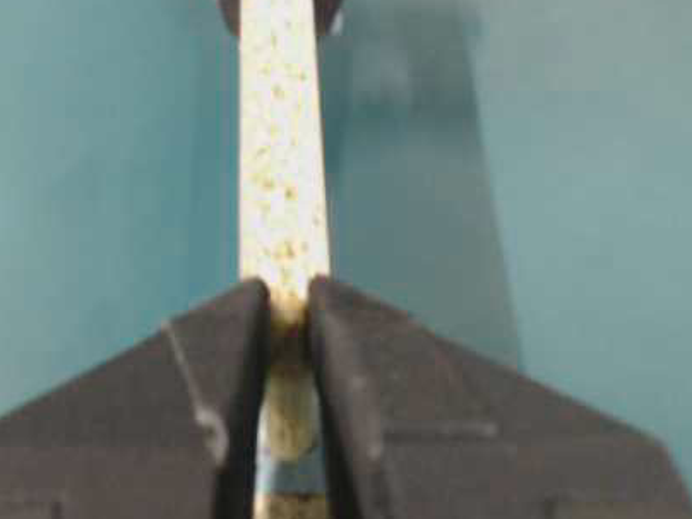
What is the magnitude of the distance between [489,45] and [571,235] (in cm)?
7.9

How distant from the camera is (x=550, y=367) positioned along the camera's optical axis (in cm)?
25.5

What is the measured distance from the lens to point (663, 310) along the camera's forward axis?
0.867ft

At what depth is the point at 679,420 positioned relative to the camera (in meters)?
0.243

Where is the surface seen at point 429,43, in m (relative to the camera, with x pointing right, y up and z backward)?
(0.025, 0.065, -0.337)

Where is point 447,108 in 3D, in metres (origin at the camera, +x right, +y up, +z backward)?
(0.029, 0.043, -0.317)

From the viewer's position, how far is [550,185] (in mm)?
294

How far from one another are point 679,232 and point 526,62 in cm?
7.5

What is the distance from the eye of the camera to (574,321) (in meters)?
0.263

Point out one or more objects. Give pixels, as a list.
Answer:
- rod (288,418)

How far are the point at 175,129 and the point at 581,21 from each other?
0.414 ft

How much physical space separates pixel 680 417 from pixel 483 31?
14.3 centimetres

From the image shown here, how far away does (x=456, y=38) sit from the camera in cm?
33.8

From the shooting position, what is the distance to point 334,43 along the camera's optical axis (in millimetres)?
341

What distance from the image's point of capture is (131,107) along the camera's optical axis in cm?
31.4
